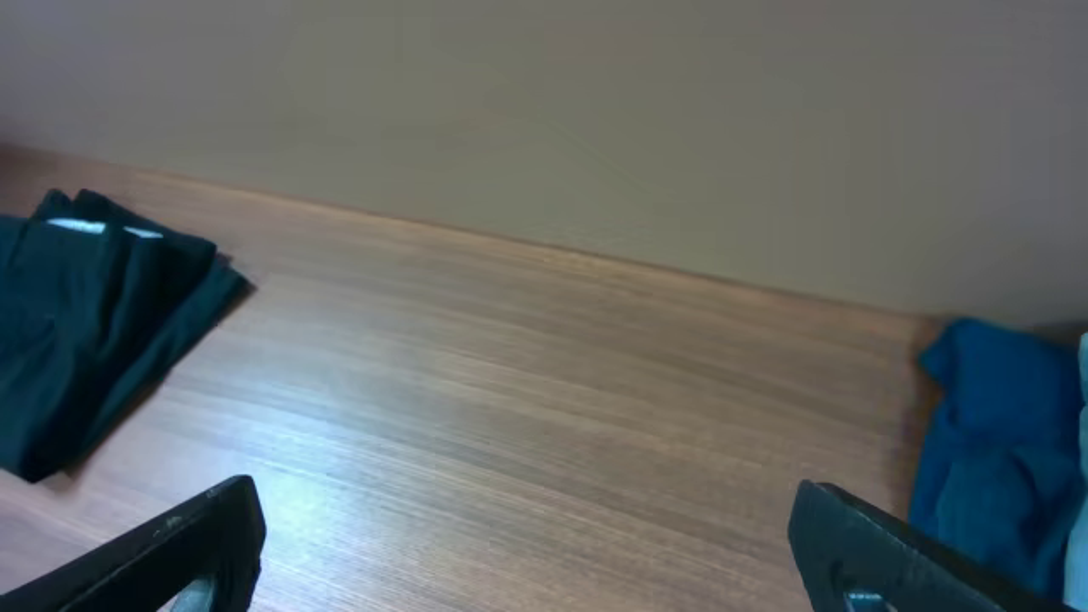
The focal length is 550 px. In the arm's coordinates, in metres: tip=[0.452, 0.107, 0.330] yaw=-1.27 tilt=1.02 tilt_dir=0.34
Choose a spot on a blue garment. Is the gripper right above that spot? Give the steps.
Blue garment: at (998, 483)
Where the gripper would land: below the picture
Error right in the picture ≈ 0.288 m
Error up in the picture ≈ 0.081 m
Picture right, in the arm's axes = (cos(yaw), sin(yaw)) = (cos(-1.27), sin(-1.27)) = (0.296, -0.955)
Picture up, in the arm's axes = (-sin(yaw), cos(yaw)) = (0.955, 0.296)
Move = error right × picture right + error up × picture up = 0.288 × (0.296, -0.955) + 0.081 × (0.955, 0.296) = (0.163, -0.251) m
New position = tip + move = (0.452, 0.107) + (0.163, -0.251) = (0.615, -0.144) m
Distance to move = √(0.163² + (-0.251)²) = 0.299 m
Lined up (within 0.02 m)? 0.299 ≥ 0.02, so no
